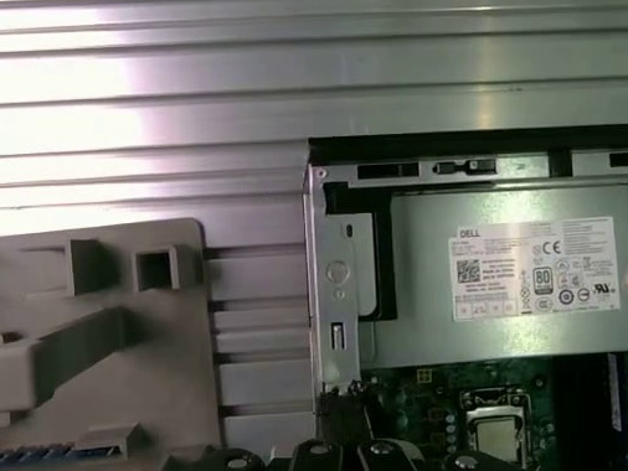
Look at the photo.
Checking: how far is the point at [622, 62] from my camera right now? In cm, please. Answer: 38.6 centimeters
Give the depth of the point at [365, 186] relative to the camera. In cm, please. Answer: 20.9 centimeters
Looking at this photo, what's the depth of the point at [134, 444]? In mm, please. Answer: 356 millimeters
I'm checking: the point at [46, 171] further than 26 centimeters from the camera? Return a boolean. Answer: True
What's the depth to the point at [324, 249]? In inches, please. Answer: 8.1 inches
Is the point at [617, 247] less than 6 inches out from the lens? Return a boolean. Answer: False
